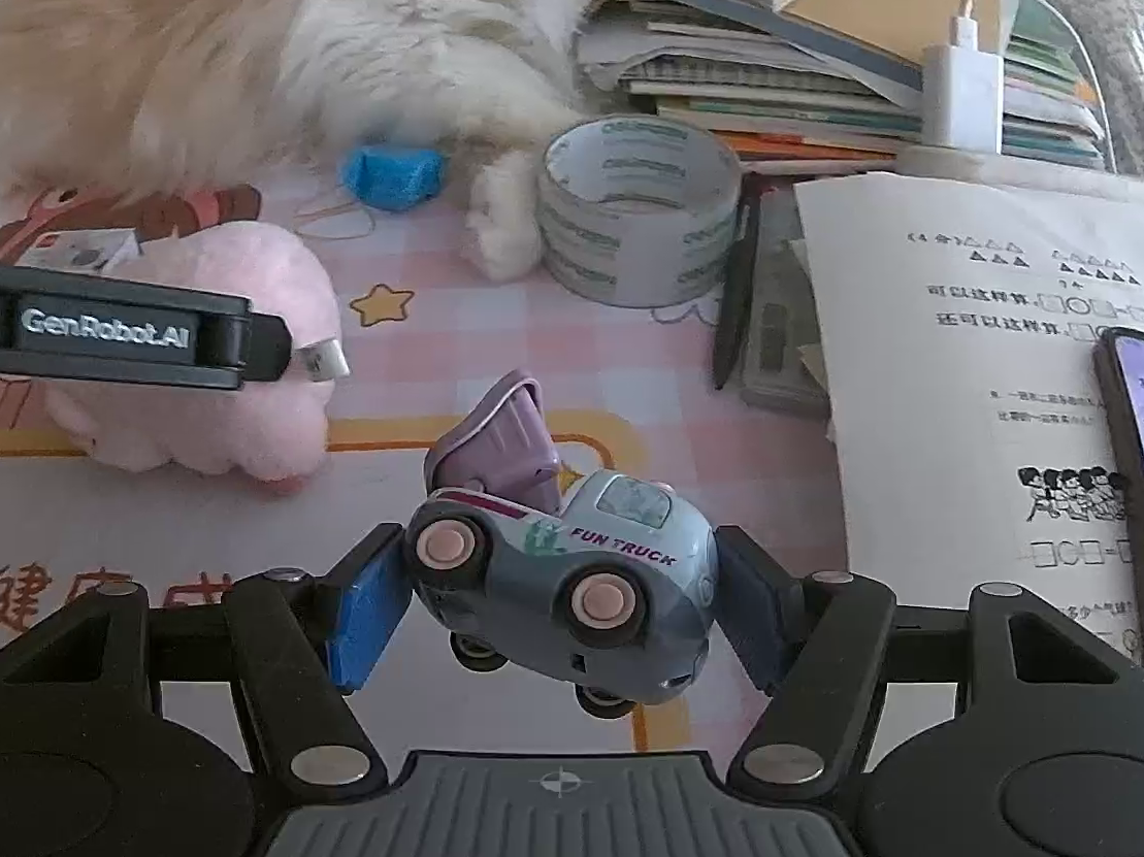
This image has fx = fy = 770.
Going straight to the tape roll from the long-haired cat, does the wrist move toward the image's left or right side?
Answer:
right
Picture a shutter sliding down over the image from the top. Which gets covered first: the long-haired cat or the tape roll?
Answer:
the long-haired cat
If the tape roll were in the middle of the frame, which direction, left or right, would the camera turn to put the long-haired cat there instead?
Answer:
left
